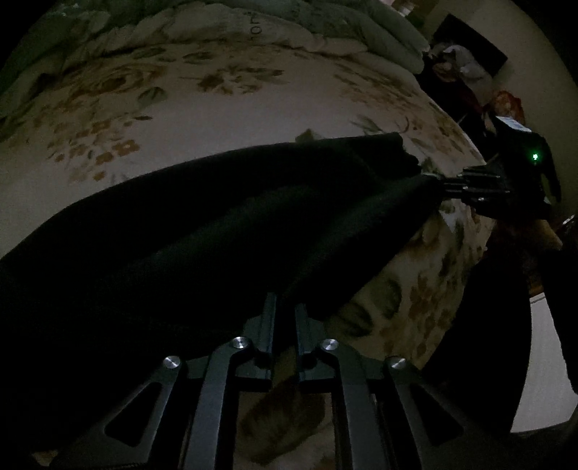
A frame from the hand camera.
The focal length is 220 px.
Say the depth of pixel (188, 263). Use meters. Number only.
0.114

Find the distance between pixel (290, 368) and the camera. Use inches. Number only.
4.9

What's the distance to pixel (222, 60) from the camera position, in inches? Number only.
11.0

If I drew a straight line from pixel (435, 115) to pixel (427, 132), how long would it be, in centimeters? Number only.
23.4

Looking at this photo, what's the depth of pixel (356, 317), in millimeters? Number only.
148

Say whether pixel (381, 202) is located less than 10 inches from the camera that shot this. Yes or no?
yes

